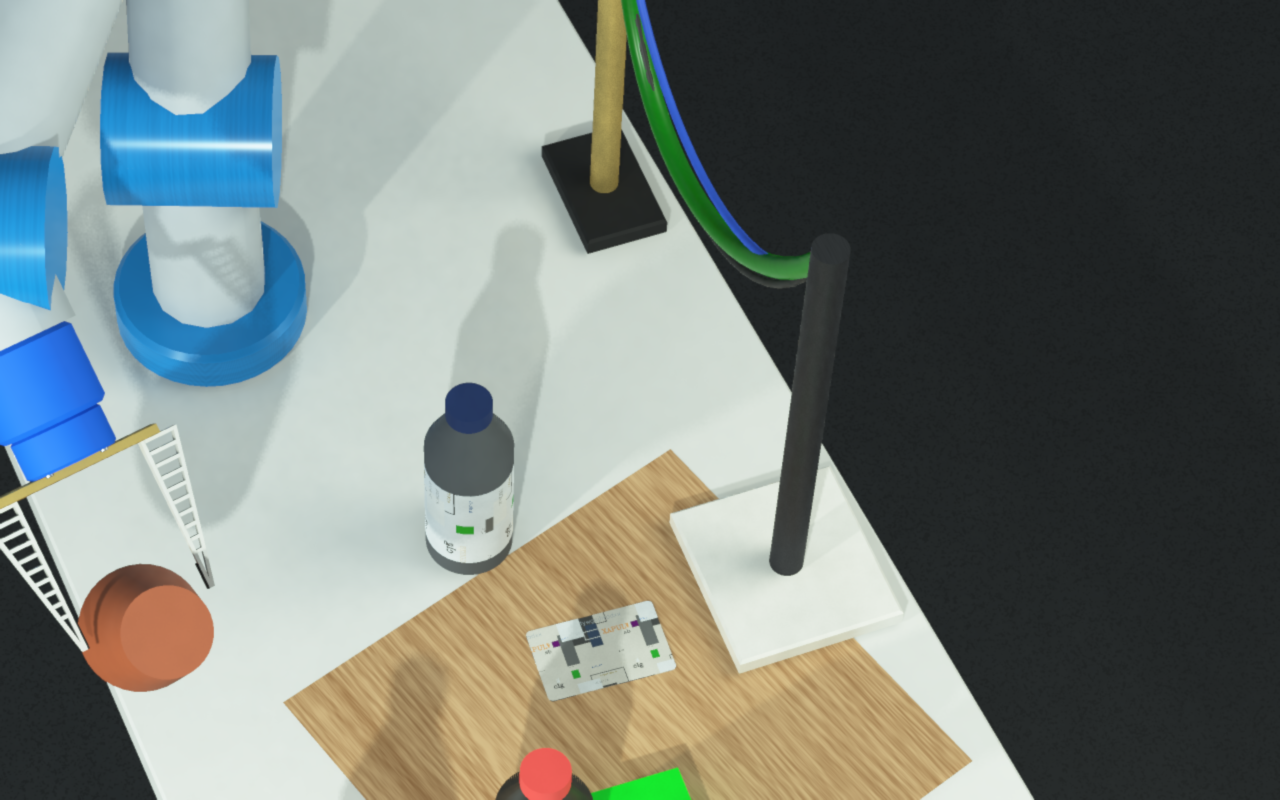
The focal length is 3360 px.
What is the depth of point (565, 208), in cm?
237.9
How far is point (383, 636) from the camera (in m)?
2.17
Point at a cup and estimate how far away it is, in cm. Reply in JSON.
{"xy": [145, 628], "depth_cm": 187.3}
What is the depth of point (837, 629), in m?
2.17
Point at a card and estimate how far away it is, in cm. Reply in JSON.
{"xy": [600, 651], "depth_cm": 217.0}
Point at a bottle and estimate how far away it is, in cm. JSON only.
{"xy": [469, 483], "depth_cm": 211.2}
